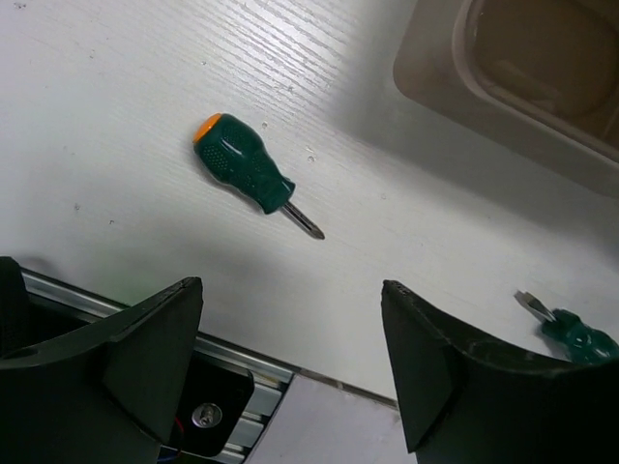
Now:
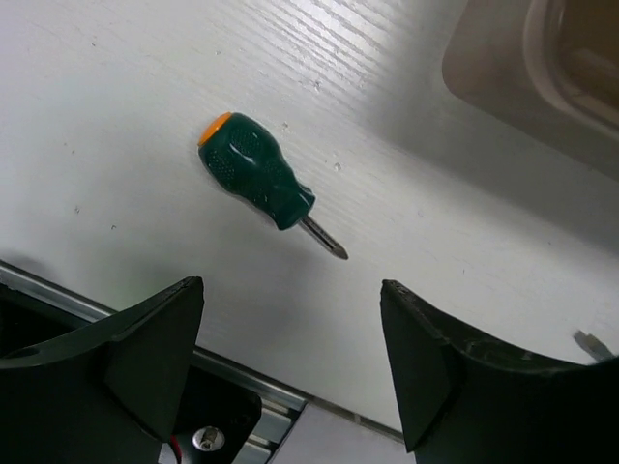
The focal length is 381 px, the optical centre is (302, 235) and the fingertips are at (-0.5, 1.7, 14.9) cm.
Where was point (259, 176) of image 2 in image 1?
[248, 167]
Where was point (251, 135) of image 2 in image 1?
[240, 132]
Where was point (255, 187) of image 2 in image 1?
[244, 176]
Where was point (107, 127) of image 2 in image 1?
[105, 129]
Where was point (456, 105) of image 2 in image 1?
[407, 105]
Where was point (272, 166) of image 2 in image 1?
[258, 158]
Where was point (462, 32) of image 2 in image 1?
[407, 45]
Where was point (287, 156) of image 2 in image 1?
[268, 150]
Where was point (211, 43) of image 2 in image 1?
[197, 55]
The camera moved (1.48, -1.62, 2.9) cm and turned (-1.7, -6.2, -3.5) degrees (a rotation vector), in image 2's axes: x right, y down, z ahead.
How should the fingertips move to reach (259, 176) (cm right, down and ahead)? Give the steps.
Match in image 1: (248, 167)
Lens distortion: small
Without the rotation = (248, 167) rotated by (1.7, 6.2, 3.5) degrees = (294, 154)
Disparity in x = 294 − 259 = 35 px
Pixels from centre = 294 − 302 = -8 px
Depth = (focal length × move right − pixels from centre × move ahead) ÷ disparity = (381 × 1.48 − (-8) × 2.9) ÷ 35 = (563.88 − (-23.2)) ÷ 35 = 587.08 ÷ 35 = 16.8 cm
Right of the camera = (x − centre x) × depth ÷ focal length = (259 − 302) × 16.8 ÷ 381 = -1.9 cm
Down from the camera = (y − centre y) × depth ÷ focal length = (176 − 235) × 16.8 ÷ 381 = -2.6 cm
From the fingertips = (right, down, depth) − fingertips = (-1.9, -2.6, 16.8) − (-0.5, 1.7, 14.9) = (-1.4, -4.3, 1.9) cm
Would closing now pinch that exact spot? no
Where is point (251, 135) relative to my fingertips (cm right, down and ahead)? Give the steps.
Match in image 1: (240, 132)
Lens distortion: small
Without the rotation = (240, 132) rotated by (1.7, 6.2, 3.5) degrees = (288, 119)
Disparity in x = 288 − 251 = 37 px
Pixels from centre = 288 − 302 = -14 px
Depth = (focal length × move right − pixels from centre × move ahead) ÷ disparity = (381 × 1.48 − (-14) × 2.9) ÷ 37 = (563.88 − (-40.6)) ÷ 37 = 604.48 ÷ 37 = 16.3 cm
Right of the camera = (x − centre x) × depth ÷ focal length = (251 − 302) × 16.3 ÷ 381 = -2.2 cm
Down from the camera = (y − centre y) × depth ÷ focal length = (135 − 235) × 16.3 ÷ 381 = -4.3 cm
From the fingertips = (right, down, depth) − fingertips = (-2.2, -4.3, 16.3) − (-0.5, 1.7, 14.9) = (-1.7, -6.0, 1.4) cm
Would closing now pinch that exact spot? no
